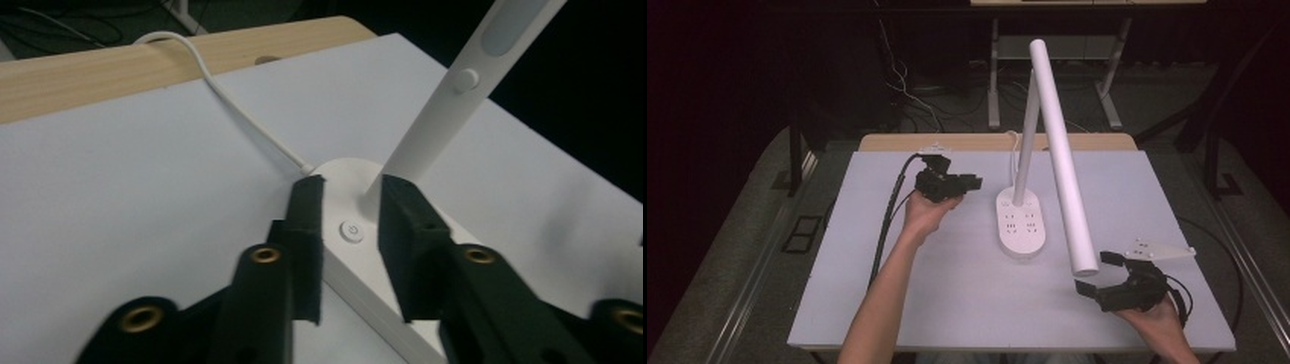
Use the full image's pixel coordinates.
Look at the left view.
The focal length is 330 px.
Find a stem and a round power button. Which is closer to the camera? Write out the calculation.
Stem: at (433, 129), depth: about 16.5 cm
Round power button: at (350, 231), depth: about 20.8 cm
Compare the depths: 16.5 < 20.8
Answer: stem
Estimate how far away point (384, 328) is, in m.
0.199
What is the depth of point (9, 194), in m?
0.189
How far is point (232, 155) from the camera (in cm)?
26.0
